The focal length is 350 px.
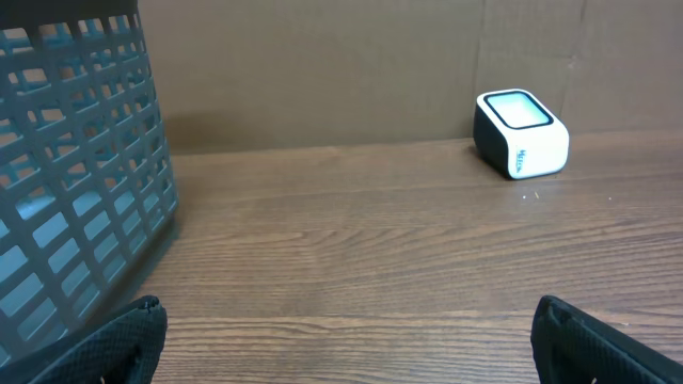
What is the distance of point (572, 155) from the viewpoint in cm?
51.3

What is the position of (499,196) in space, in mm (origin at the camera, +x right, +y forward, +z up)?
(197, 434, -5)

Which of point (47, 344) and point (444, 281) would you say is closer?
point (47, 344)

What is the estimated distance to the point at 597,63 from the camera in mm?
533

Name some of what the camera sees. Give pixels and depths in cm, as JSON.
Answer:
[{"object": "scanner", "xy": [521, 134], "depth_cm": 44.6}]

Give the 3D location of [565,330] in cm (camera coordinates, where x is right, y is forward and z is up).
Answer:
(4.8, 7.5, -3.0)

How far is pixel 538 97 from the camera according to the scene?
0.566 meters

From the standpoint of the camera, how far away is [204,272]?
0.360m

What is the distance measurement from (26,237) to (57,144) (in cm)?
6.6

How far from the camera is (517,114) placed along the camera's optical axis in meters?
0.473

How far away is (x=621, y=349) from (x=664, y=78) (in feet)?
2.249

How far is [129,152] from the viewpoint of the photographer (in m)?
0.313

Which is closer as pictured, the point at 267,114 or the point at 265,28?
the point at 265,28

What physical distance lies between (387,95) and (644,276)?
1.368 ft

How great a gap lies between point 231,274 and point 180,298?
50 mm

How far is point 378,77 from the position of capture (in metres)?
0.574

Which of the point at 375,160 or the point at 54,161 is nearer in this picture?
the point at 54,161

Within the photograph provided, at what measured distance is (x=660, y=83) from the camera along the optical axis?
0.541 meters
